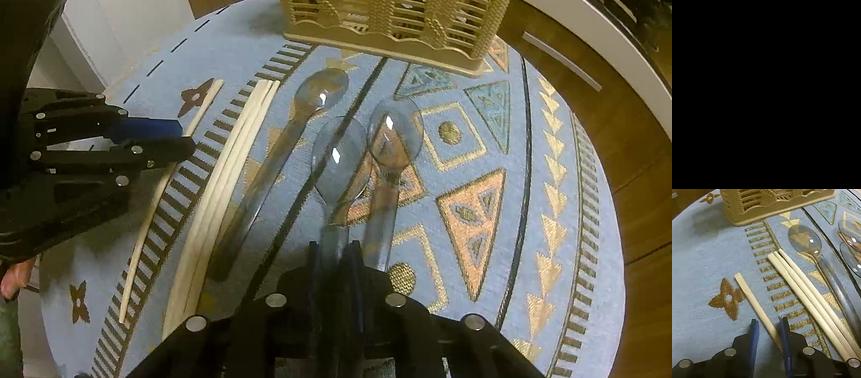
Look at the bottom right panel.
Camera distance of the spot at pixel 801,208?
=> 19.5 cm
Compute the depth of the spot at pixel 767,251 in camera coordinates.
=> 16.4 cm
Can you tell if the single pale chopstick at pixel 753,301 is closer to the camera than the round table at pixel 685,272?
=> Yes
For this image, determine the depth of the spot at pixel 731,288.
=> 14.8 cm
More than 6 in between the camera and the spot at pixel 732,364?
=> No
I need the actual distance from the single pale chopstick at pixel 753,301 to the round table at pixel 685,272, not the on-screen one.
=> 9.4 cm
